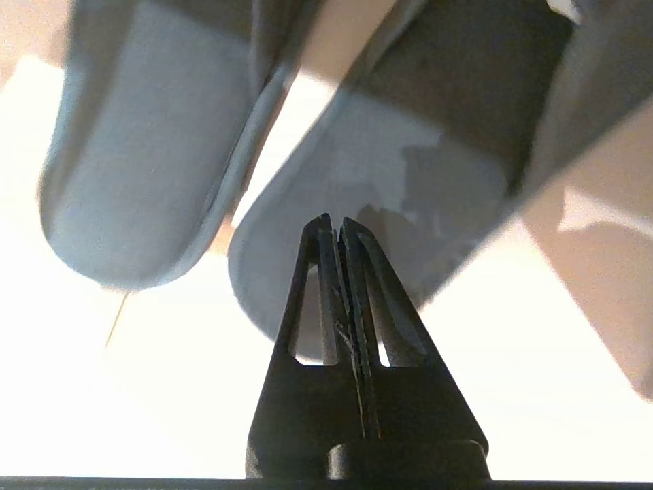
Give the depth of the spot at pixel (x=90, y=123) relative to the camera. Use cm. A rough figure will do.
17 centimeters
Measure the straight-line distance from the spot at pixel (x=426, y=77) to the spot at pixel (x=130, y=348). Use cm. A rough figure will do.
23 centimeters
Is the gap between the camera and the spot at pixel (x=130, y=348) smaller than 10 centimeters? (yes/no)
no
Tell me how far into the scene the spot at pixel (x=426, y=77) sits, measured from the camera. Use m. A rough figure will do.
0.16 meters
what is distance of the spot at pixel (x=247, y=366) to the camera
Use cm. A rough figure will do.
28 centimeters
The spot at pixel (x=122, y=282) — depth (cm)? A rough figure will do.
18 centimeters
